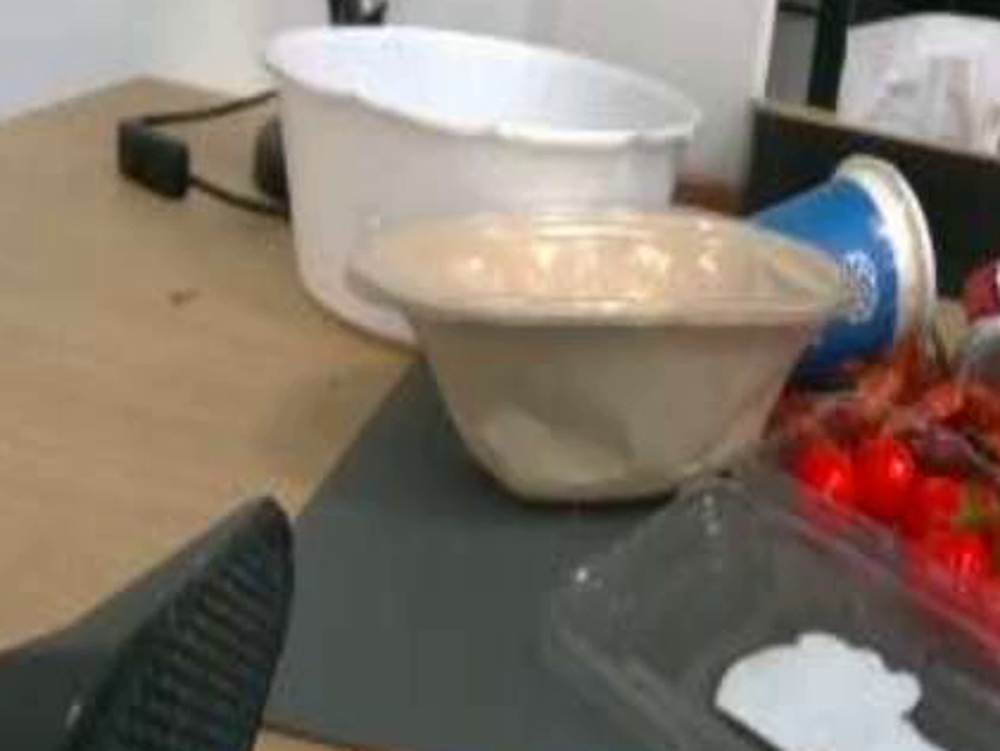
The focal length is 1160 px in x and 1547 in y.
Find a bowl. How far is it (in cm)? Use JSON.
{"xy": [614, 350], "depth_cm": 40.0}
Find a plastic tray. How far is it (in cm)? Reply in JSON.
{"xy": [732, 569], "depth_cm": 40.2}
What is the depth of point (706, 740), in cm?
32.0
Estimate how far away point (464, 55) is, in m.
0.69
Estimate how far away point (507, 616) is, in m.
0.37
